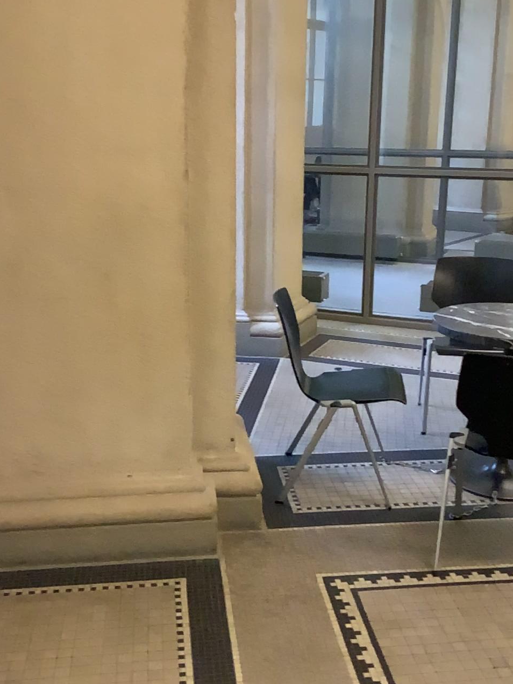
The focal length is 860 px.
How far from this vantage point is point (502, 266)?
14.8 feet

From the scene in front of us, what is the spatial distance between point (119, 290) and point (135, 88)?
0.67 m

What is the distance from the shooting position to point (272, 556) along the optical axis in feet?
10.1

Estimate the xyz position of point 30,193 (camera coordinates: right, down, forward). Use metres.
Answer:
(-0.74, -0.49, 2.80)

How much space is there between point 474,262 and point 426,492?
58.6 inches

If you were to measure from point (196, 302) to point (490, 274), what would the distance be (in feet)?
6.38

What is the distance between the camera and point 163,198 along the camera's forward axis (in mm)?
2852

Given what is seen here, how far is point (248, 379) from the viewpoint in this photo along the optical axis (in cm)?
486

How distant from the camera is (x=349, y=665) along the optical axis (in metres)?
2.49

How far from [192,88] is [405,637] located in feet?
6.21

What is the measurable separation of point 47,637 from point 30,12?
1.92m

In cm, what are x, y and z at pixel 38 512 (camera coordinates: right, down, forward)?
(-76, 60, 304)

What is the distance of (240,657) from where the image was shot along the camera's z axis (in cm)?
253

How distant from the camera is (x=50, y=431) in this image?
9.91 feet

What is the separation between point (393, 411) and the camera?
174 inches

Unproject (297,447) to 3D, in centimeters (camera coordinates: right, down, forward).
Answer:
(19, 49, 398)

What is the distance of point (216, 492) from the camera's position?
3.41m
